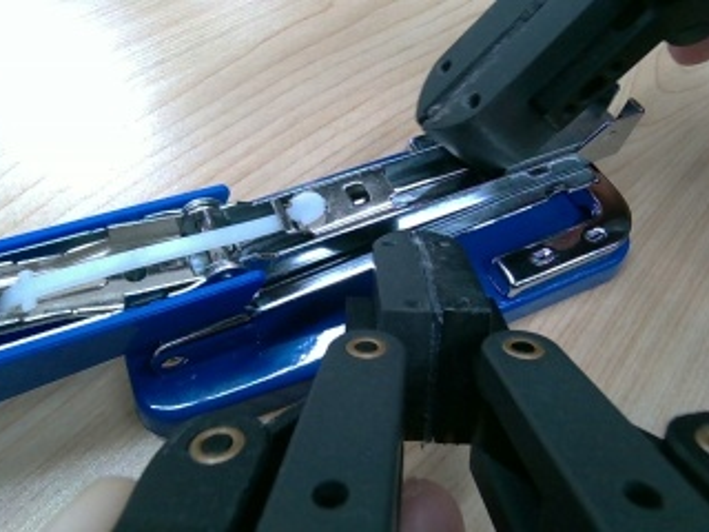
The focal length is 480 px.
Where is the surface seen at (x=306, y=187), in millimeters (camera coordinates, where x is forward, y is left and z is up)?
(101, 10, 17)

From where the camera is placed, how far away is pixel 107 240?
0.299 ft

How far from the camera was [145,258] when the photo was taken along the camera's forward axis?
9.0 cm

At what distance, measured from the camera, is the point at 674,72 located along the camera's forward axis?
19.7cm

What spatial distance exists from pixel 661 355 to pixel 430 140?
81 mm

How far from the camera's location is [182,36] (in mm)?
184

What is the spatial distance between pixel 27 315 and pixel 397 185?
0.073 m

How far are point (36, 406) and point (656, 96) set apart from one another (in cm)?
22.7

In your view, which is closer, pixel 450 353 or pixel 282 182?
pixel 450 353

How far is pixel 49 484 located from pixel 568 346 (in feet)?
0.394

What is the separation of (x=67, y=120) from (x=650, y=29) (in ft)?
0.524

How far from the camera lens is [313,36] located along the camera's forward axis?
0.191 m

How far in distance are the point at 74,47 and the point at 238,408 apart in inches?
6.09

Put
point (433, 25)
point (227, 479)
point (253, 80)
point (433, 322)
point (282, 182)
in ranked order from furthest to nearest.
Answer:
point (433, 25) → point (253, 80) → point (282, 182) → point (433, 322) → point (227, 479)

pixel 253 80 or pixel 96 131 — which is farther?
pixel 253 80

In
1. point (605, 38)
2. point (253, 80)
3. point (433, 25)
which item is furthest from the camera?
point (433, 25)

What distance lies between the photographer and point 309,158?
0.152 metres

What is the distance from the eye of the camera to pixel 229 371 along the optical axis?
0.100 meters

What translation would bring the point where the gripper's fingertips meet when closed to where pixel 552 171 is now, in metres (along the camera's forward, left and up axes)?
(0.010, -0.038, 0.031)

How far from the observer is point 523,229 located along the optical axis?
0.395ft

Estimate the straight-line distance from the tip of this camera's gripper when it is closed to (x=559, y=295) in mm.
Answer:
42

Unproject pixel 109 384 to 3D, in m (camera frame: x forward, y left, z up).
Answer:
(0.107, 0.055, -0.026)

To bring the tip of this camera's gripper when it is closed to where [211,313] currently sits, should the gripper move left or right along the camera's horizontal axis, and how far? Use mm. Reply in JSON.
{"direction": "left", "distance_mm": 40}

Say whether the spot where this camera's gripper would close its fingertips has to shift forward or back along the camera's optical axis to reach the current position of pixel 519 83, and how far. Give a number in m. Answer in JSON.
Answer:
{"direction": "back", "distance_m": 0.026}

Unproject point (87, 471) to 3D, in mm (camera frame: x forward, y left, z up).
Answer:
(97, 54, -41)

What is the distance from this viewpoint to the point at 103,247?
0.090 m

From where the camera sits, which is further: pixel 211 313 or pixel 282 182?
pixel 282 182
